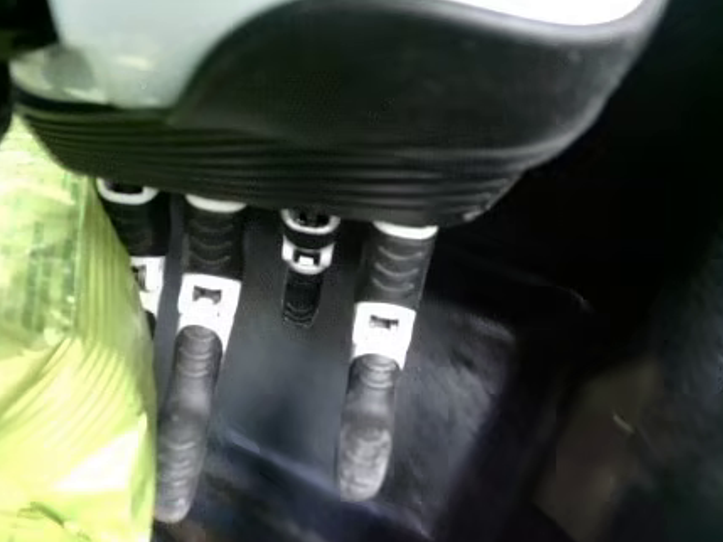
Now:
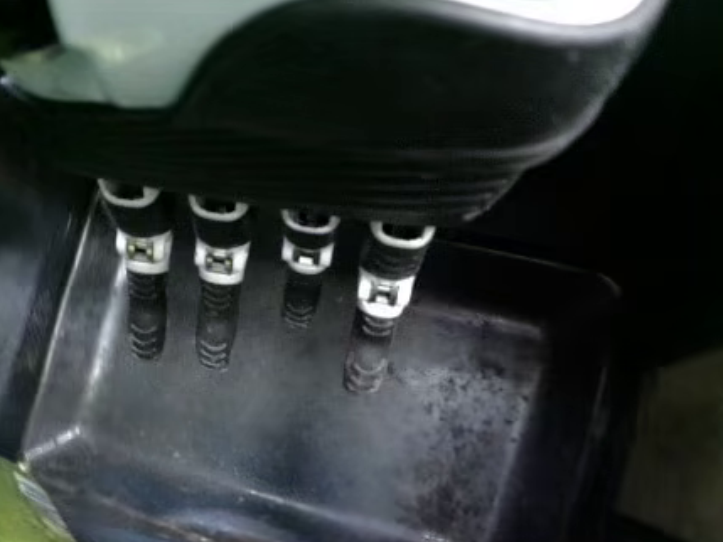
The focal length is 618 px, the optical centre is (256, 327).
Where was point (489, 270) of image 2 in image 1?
[472, 274]
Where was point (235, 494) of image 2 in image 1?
[218, 439]
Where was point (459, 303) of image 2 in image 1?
[442, 300]
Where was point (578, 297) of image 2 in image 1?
[550, 311]
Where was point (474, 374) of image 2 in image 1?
[447, 366]
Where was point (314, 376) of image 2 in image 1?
[303, 346]
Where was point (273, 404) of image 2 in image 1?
[264, 366]
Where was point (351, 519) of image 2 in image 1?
[316, 477]
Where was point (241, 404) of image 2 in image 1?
[236, 361]
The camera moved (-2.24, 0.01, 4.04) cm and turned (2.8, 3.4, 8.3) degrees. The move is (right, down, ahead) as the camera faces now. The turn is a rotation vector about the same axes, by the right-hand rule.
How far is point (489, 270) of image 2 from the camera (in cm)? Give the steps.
In image 1: (472, 274)
Lens distortion: too large to triangulate
Estimated depth ≈ 30.2 cm
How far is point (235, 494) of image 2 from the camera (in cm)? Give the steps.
In image 1: (218, 439)
Lens distortion: small
Without the rotation = (218, 439) rotated by (-2.8, -3.4, -8.3) degrees = (200, 478)
Shift in x = 200 − 235 = -35 px
Pixels from centre = 200 − 256 = -56 px
Depth = (focal length × move right − pixels from centre × move ahead) / shift = (618 × (-2.24) − (-56) × 4.04) / (-35) = (-1384.32 − (-226.24)) / (-35) = -1158.08 / (-35) = 33.1 cm
